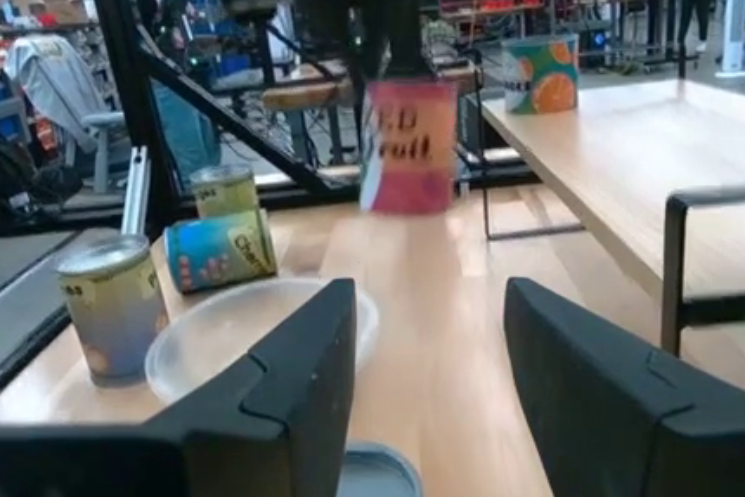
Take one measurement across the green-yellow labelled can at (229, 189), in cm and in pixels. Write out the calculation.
Real span ~ 6.1 cm
Opposite edges: (195, 195), (253, 185)
Apparent span = sqrt((253 - 195)**2 + (195 - 185)**2) = 59 px
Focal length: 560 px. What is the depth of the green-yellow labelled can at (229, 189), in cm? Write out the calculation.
Depth = focal length * real span / apparent span = 560 * 6.1 / 59 = 57.9 cm
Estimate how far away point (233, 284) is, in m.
0.558
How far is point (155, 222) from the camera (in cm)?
75.7
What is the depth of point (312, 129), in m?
2.242
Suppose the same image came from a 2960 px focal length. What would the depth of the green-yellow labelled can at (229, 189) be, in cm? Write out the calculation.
Depth = focal length * real span / apparent span = 2960 * 6.1 / 59 = 306.0 cm
